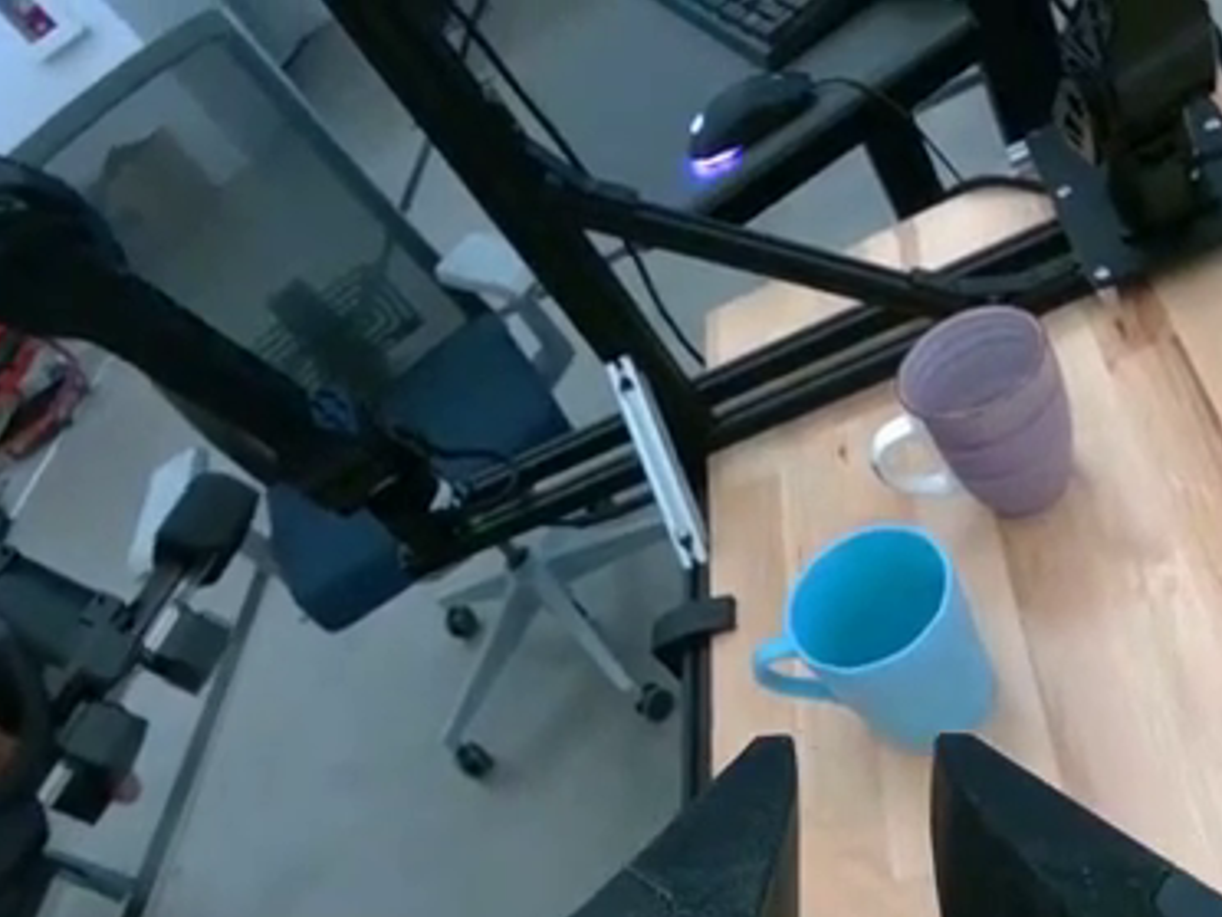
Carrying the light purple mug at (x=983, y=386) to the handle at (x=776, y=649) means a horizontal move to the left in the frame.
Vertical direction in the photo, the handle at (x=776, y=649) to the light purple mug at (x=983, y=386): up.
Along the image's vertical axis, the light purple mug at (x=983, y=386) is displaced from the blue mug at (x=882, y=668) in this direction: up.
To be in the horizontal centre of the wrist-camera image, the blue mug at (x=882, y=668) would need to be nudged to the left.
